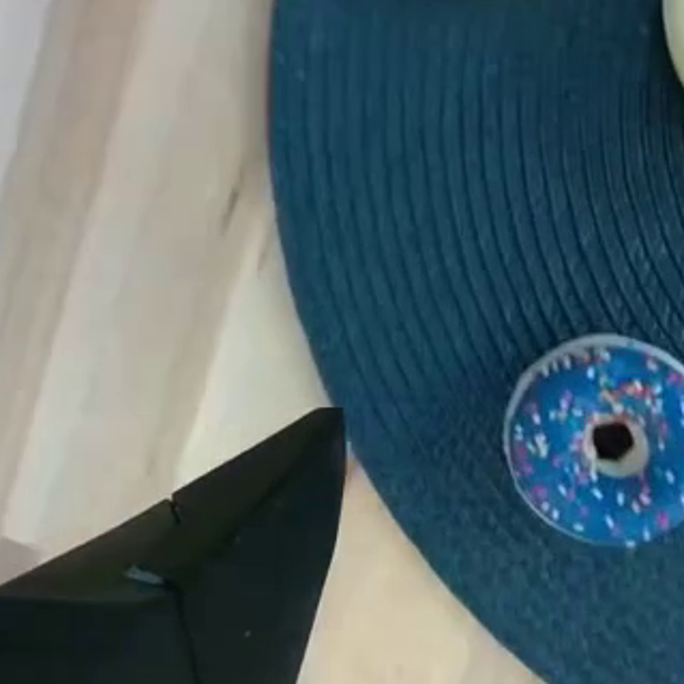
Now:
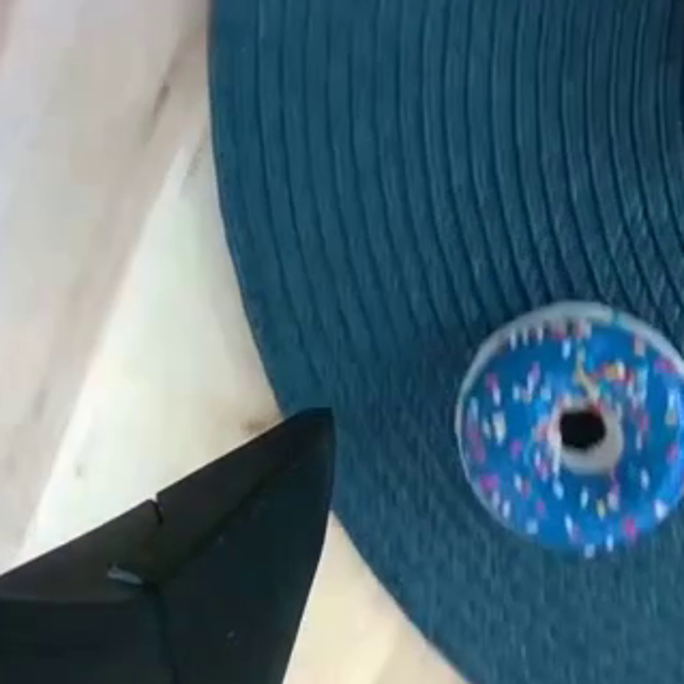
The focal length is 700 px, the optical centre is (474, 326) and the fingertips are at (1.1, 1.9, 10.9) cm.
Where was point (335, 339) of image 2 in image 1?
[395, 386]
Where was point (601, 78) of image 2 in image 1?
[595, 145]
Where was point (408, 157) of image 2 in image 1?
[441, 227]
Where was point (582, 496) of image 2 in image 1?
[618, 496]
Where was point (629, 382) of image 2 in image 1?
[647, 396]
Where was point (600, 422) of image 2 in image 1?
[627, 432]
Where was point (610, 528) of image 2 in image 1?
[645, 522]
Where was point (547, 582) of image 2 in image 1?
[598, 579]
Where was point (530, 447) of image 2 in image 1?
[569, 458]
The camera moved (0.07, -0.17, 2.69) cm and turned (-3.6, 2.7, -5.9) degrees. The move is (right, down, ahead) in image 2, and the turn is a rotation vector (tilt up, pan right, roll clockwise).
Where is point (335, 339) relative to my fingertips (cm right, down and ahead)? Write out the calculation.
In image 1: (395, 386)
Lens distortion: small
With the camera's turn undone = (395, 386) rotated by (3.6, -2.7, 5.9) degrees = (358, 332)
Disparity in x = 358 − 335 = 23 px
Pixels from centre = 358 − 474 = -116 px
Depth = (focal length × move right − pixels from centre × move ahead) / disparity = (700 × 0.07 − (-116) × 2.69) / 23 = (49 − (-312.04)) / 23 = 361.04 / 23 = 15.7 cm
Right of the camera = (x − centre x) × depth / focal length = (335 − 474) × 15.7 / 700 = -3.1 cm
Down from the camera = (y − centre y) × depth / focal length = (339 − 326) × 15.7 / 700 = 0.3 cm
Offset = (right, down, depth) − fingertips = (-3.1, 0.3, 15.7) − (1.1, 1.9, 10.9) = (-4.2, -1.6, 4.8) cm
Between the fingers? no
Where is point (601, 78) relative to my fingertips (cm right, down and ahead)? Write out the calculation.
In image 1: (595, 145)
Lens distortion: small
With the camera's turn undone = (595, 145) rotated by (3.6, -2.7, 5.9) degrees = (584, 111)
Disparity in y = 111 − 78 = 33 px
Pixels from centre = 111 − 326 = -215 px
Depth = (focal length × move down − pixels from centre × move ahead) / disparity = (700 × (-0.17) − (-215) × 2.69) / 33 = (-119 − (-578.35)) / 33 = 459.35 / 33 = 13.9 cm
Right of the camera = (x − centre x) × depth / focal length = (601 − 474) × 13.9 / 700 = 2.5 cm
Down from the camera = (y − centre y) × depth / focal length = (78 − 326) × 13.9 / 700 = -4.9 cm
Offset = (right, down, depth) − fingertips = (2.5, -4.9, 13.9) − (1.1, 1.9, 10.9) = (1.4, -6.8, 3.0) cm
Between the fingers? no
